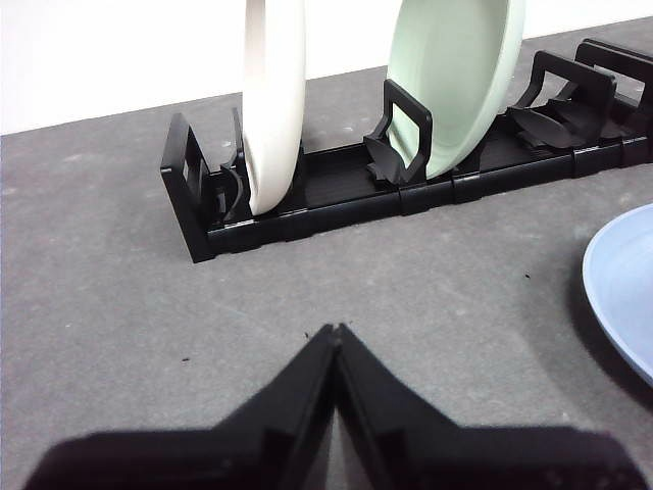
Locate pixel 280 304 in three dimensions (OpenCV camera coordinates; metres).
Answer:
(-0.036, 0.039, 0.306)

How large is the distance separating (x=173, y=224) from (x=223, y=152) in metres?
0.142

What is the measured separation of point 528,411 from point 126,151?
0.508 metres

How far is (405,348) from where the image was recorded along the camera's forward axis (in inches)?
10.43

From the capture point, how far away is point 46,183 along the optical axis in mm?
504

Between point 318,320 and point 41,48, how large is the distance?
1.893 feet

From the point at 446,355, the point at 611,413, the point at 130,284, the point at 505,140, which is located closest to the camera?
the point at 611,413

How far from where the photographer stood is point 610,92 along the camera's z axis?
14.14 inches

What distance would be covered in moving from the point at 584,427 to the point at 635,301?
9.0 cm

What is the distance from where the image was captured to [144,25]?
2.030 feet

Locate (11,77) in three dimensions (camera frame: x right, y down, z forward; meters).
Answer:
(-0.430, -0.225, 0.618)

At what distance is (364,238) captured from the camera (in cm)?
35.6

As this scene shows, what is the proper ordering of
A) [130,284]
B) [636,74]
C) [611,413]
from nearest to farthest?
[611,413]
[130,284]
[636,74]

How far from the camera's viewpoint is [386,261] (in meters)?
0.330

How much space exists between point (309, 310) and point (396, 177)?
150 millimetres

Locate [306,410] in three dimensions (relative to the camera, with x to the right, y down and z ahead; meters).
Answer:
(-0.005, 0.030, 0.084)

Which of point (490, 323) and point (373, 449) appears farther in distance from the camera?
point (490, 323)

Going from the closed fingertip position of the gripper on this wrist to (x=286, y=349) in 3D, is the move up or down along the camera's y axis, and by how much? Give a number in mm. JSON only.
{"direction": "down", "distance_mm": 32}

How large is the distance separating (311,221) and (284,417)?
0.280 metres

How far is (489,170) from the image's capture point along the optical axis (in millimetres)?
376

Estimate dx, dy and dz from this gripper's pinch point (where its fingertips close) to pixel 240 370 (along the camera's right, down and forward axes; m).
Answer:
(-0.055, 0.042, 0.143)

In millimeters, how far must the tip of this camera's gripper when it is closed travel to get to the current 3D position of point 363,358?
19

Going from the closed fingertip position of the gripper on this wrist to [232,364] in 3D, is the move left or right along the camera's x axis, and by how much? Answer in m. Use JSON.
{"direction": "left", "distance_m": 0.060}

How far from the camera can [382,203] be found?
36.7cm

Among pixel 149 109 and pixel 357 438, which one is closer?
pixel 357 438

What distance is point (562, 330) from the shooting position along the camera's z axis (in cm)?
26.3
